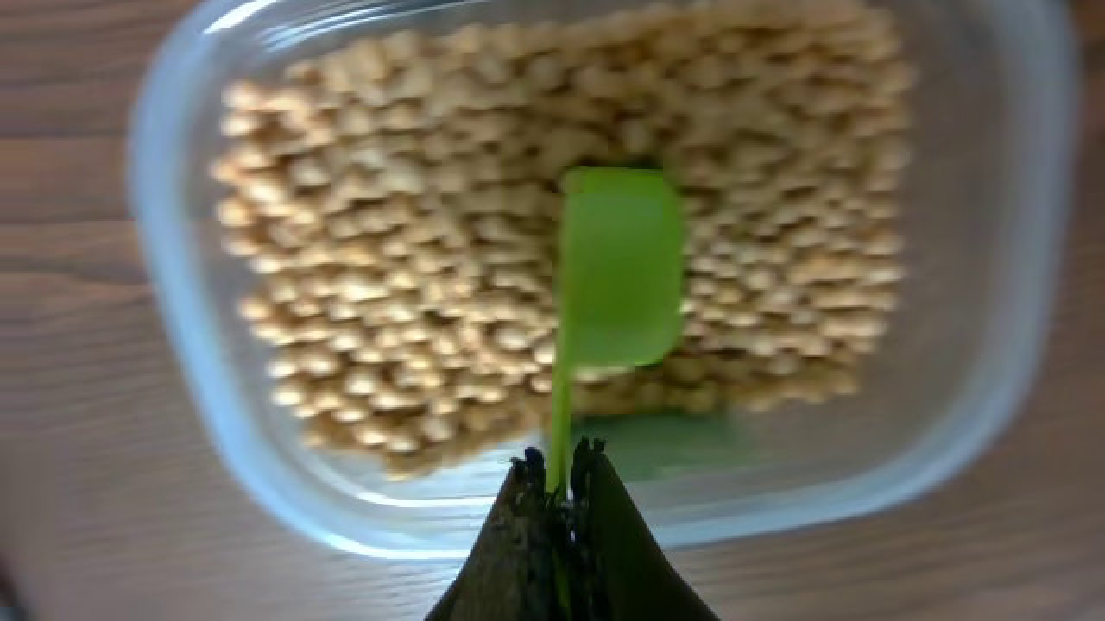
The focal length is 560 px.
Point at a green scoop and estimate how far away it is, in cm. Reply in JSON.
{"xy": [617, 283], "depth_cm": 10.8}
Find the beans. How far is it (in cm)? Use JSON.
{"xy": [397, 259], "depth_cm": 11.8}
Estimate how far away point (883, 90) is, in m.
0.111
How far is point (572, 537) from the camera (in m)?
0.073
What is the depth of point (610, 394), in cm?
13.6
